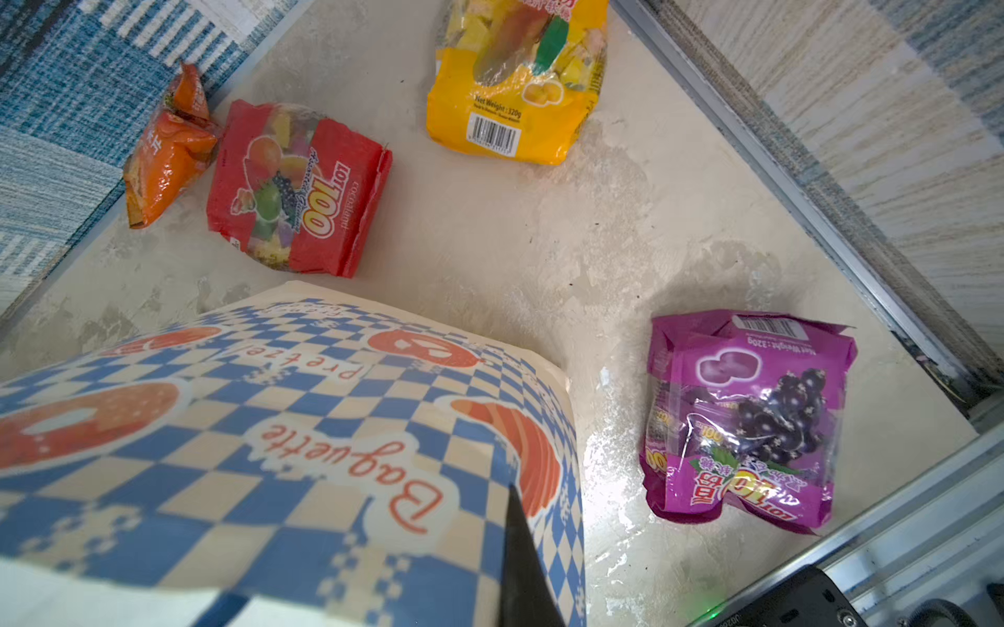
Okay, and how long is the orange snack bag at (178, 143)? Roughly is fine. Roughly 16 cm at its longest.
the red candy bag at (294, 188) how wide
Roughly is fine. My estimate is 16 cm.
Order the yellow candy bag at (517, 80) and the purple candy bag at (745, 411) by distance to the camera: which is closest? It looks like the purple candy bag is nearer.
